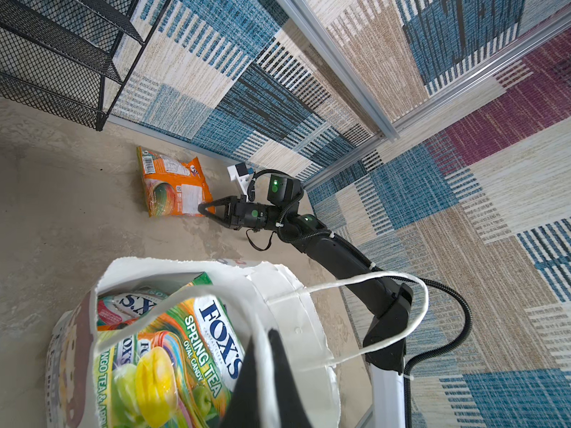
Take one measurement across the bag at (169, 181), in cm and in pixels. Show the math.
Real span ≈ 13.4 cm
Opposite edges: (143, 186), (203, 175)
Apparent span = √((203 − 143)² + (186 − 175)²) = 61 px
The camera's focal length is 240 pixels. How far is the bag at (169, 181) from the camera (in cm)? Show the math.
Depth = focal length × real span ÷ apparent span = 240 × 13.4 ÷ 61 = 52.7 cm
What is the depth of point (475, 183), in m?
0.678
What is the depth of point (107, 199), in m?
0.419
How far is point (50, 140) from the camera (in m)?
0.394
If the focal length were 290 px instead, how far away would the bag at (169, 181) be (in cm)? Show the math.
Depth = focal length × real span ÷ apparent span = 290 × 13.4 ÷ 61 = 63.7 cm
